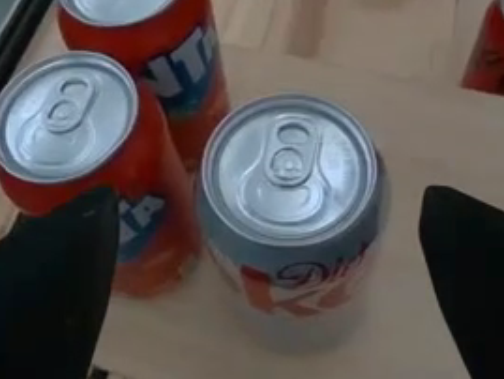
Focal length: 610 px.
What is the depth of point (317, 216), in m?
0.174
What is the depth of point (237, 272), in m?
0.187
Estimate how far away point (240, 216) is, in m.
0.177
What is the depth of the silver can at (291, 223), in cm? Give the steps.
Physical size ≈ 5.4 cm
Endpoints: (201, 223), (383, 223)
Apparent size = 383 - 201 = 182 px
Depth = focal length * physical size / apparent size = 610 * 5.4 / 182 = 18.1 cm
